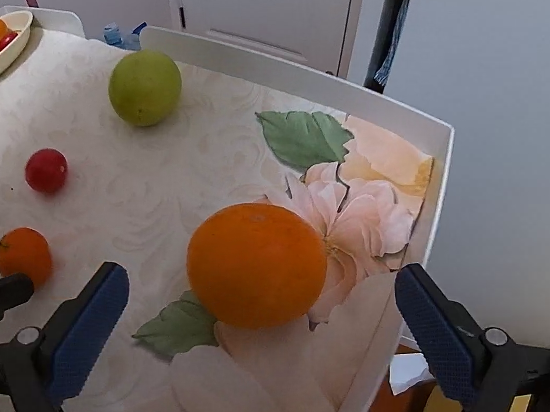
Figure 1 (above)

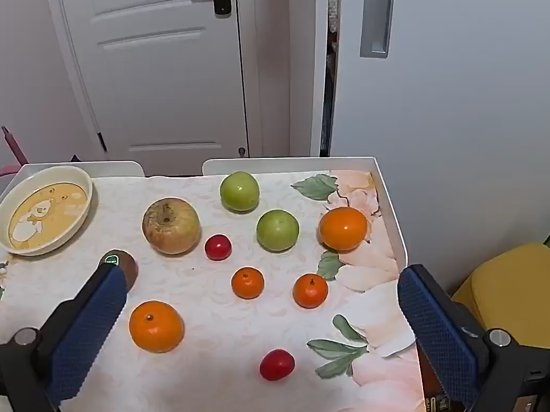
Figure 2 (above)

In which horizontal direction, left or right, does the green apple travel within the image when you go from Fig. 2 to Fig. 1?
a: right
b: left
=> b
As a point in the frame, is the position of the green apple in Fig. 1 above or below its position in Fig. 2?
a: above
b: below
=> a
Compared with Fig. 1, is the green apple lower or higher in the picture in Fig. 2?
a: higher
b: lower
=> b
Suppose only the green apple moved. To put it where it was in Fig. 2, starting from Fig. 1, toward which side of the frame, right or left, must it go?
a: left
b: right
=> b
